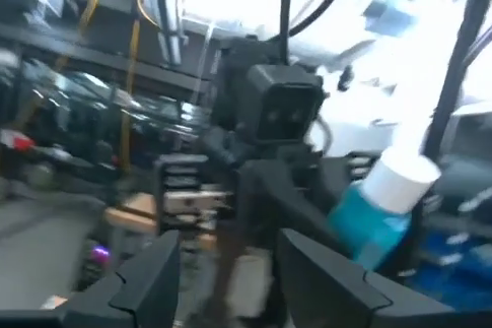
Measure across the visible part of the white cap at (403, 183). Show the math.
Actual size ≈ 2.7 cm
Endpoints: (376, 163), (421, 196)
Apparent size = √((421 − 376)² + (196 − 163)²) = 56 px
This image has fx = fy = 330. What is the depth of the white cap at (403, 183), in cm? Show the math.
Distance = focal length × actual size ÷ apparent size = 330 × 2.7 ÷ 56 = 15.9 cm
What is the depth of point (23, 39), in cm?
440.2
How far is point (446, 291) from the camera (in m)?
4.27
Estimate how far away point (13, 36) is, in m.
4.40
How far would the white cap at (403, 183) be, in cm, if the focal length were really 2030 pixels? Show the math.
Distance = focal length × actual size ÷ apparent size = 2030 × 2.7 ÷ 56 = 97.9 cm
